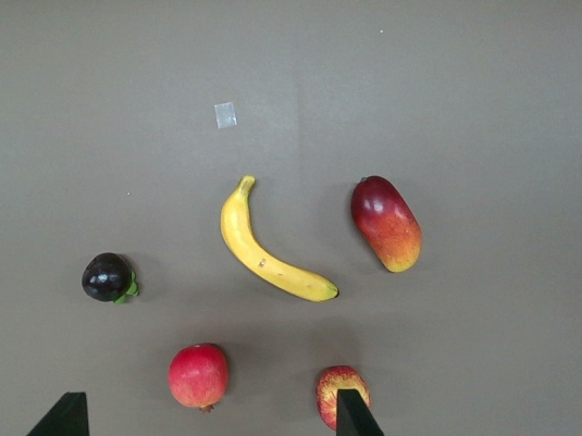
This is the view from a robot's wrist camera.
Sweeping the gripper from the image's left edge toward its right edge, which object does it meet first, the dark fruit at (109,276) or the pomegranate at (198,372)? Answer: the dark fruit
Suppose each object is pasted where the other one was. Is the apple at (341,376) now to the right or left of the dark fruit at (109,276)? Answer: left
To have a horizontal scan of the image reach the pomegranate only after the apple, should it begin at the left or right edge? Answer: right
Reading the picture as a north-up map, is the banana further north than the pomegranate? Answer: yes
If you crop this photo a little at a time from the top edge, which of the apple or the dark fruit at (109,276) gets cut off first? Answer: the dark fruit
